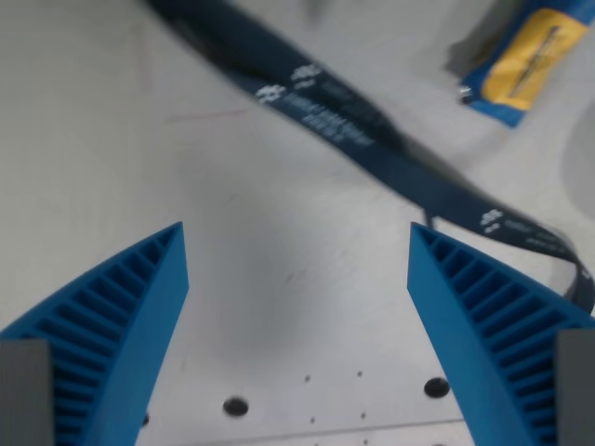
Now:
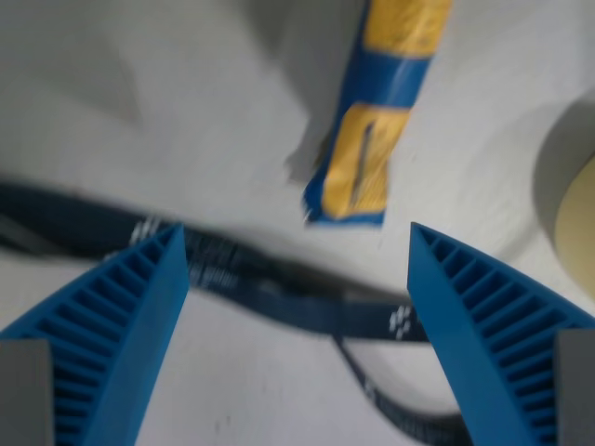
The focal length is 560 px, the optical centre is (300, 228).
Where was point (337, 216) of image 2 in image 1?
[493, 101]
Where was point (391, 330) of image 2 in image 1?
[482, 224]
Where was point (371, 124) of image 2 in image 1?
[557, 27]
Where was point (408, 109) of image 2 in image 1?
[587, 25]
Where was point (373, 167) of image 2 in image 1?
[542, 66]
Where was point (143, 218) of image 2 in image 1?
[308, 63]
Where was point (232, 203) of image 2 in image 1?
[388, 72]
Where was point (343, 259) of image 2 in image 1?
[459, 154]
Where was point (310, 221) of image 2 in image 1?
[462, 102]
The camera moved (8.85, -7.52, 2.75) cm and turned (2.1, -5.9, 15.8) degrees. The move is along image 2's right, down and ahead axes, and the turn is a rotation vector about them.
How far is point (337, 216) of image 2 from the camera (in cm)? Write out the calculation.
Same point in image 1: (493, 101)
Lens distortion: small
Corrected for the turn = (493, 101) rotated by (-2.1, 5.9, -15.8) degrees = (516, 61)
Disparity in x = 516 − 337 = 179 px
Pixels from centre = 516 − 300 = 216 px
Depth = (focal length × move right − pixels from centre × move ahead) / disparity = (560 × 8.85 − 216 × 2.75) / 179 = (4956 − 594) / 179 = 4362 / 179 = 24.4 cm
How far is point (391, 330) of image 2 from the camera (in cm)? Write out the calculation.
Same point in image 1: (482, 224)
Lens distortion: small
Corrected for the turn = (482, 224) rotated by (-2.1, 5.9, -15.8) degrees = (542, 185)
Disparity in x = 542 − 391 = 151 px
Pixels from centre = 542 − 300 = 242 px
Depth = (focal length × move right − pixels from centre × move ahead) / disparity = (560 × 8.85 − 242 × 2.75) / 151 = (4956 − 665.5) / 151 = 4290.5 / 151 = 28.4 cm
